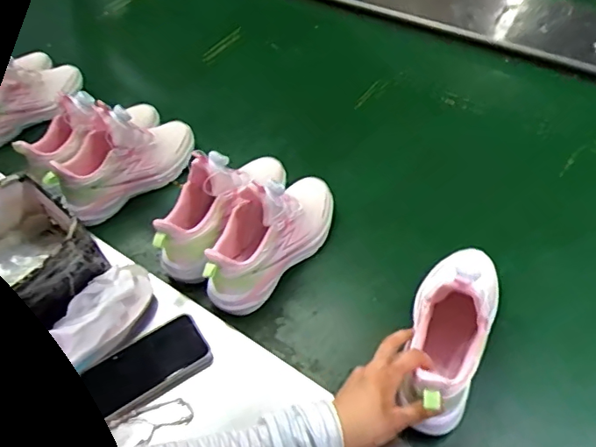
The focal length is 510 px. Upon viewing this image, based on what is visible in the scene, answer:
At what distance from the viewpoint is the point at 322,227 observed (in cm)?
75.0

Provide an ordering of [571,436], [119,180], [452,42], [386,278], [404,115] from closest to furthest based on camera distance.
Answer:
[571,436], [386,278], [119,180], [404,115], [452,42]

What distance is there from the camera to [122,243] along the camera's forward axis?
78.4 centimetres

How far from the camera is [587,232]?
0.742 m

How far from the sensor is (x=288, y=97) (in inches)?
45.38

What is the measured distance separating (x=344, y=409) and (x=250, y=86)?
0.806 meters

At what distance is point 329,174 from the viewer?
980 mm

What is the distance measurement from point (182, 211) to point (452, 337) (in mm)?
400

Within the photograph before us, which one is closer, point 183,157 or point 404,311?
point 404,311

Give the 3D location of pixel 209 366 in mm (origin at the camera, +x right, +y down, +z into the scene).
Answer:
(-107, 172, 617)

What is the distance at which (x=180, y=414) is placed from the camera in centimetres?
58.3

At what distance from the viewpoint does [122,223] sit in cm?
80.3

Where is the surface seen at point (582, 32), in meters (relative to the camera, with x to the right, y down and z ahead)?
(0.558, -0.374, 1.010)

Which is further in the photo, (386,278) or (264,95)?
(264,95)

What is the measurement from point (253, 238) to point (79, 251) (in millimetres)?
223

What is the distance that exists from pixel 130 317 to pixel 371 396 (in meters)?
0.315

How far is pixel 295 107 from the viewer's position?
1.160m

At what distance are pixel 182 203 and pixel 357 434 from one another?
39.3 centimetres

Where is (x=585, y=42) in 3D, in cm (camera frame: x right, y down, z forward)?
(56.0, -35.3, 100.5)

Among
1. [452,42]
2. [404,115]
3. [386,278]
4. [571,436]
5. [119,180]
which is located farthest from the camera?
[452,42]

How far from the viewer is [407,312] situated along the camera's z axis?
0.667m

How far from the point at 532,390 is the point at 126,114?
672 millimetres

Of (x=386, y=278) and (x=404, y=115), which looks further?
(x=404, y=115)
